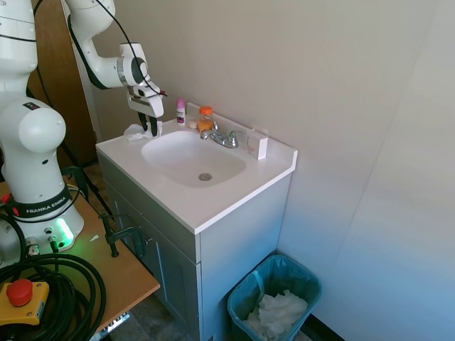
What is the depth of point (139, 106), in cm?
109.1
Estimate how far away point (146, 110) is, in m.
1.062
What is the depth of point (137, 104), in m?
1.094
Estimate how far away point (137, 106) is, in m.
1.101
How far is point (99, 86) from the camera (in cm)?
93.2
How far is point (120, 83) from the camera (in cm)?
92.5
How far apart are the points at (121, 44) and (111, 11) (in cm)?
22.8
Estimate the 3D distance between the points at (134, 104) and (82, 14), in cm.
42.7
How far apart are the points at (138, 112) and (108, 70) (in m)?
0.250
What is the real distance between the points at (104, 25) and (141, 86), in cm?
28.4
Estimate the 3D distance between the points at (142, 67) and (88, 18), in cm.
23.8
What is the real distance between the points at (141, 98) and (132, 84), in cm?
9.2
